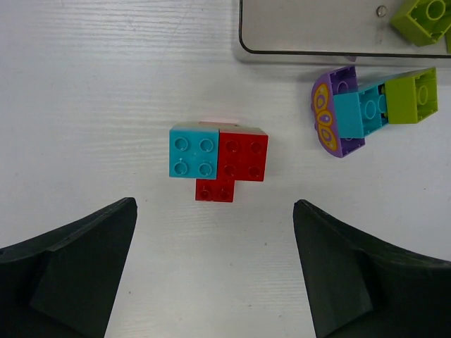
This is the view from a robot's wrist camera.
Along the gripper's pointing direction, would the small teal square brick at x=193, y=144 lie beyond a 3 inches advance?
no
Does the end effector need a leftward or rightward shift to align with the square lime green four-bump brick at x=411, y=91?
right
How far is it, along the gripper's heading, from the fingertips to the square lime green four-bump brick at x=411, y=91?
about 7.5 centimeters
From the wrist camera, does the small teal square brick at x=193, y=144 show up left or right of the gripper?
left
